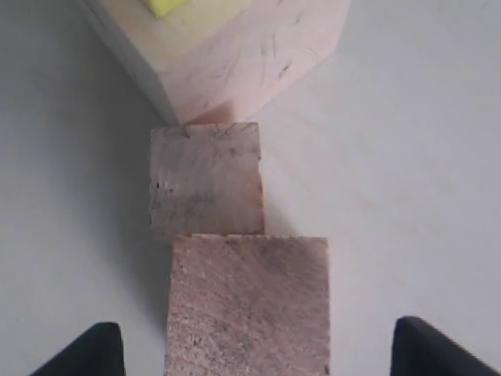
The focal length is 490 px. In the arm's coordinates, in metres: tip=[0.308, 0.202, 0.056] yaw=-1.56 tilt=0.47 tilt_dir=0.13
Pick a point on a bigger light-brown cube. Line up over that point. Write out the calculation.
Bigger light-brown cube: pixel (249, 318)
Going straight down, the gripper lands at: (260, 343)
Error right in the picture ~ -0.003 m
Error up in the picture ~ 0.007 m
Picture right, in the arm's axes = (cos(yaw), sin(yaw)) = (cos(-1.56), sin(-1.56)) = (0.011, -1.000)
Picture up, in the arm's axes = (-sin(yaw), cos(yaw)) = (1.000, 0.011)
Move = error right * picture right + error up * picture up = -0.003 * (0.011, -1.000) + 0.007 * (1.000, 0.011) = (0.007, 0.003) m
New position = tip + move = (0.308, 0.202) + (0.007, 0.003) = (0.315, 0.205) m
Length of the move = sqrt(0.007**2 + 0.003**2) = 0.008 m
Lined up to begin with (within 0.02 m)? 0.008 < 0.02, so yes
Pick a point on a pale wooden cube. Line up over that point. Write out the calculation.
Pale wooden cube: pixel (245, 51)
Going straight down, the gripper lands at: (260, 343)
Error right in the picture ~ -0.006 m
Error up in the picture ~ 0.089 m
Picture right, in the arm's axes = (cos(yaw), sin(yaw)) = (cos(-1.56), sin(-1.56)) = (0.011, -1.000)
Picture up, in the arm's axes = (-sin(yaw), cos(yaw)) = (1.000, 0.011)
Move = error right * picture right + error up * picture up = -0.006 * (0.011, -1.000) + 0.089 * (1.000, 0.011) = (0.089, 0.007) m
New position = tip + move = (0.308, 0.202) + (0.089, 0.007) = (0.397, 0.209) m
Length of the move = sqrt(0.089**2 + 0.007**2) = 0.089 m
Lined up to begin with (within 0.02 m)? 0.089 >= 0.02, so no
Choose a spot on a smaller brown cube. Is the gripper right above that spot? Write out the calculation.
Smaller brown cube: pixel (206, 179)
Going straight down, the gripper lands at: (260, 343)
Error right in the picture ~ -0.018 m
Error up in the picture ~ 0.051 m
Picture right, in the arm's axes = (cos(yaw), sin(yaw)) = (cos(-1.56), sin(-1.56)) = (0.011, -1.000)
Picture up, in the arm's axes = (-sin(yaw), cos(yaw)) = (1.000, 0.011)
Move = error right * picture right + error up * picture up = -0.018 * (0.011, -1.000) + 0.051 * (1.000, 0.011) = (0.051, 0.019) m
New position = tip + move = (0.308, 0.202) + (0.051, 0.019) = (0.359, 0.221) m
Length of the move = sqrt(0.051**2 + 0.019**2) = 0.054 m
Lined up (within 0.02 m)? 0.054 >= 0.02, so no
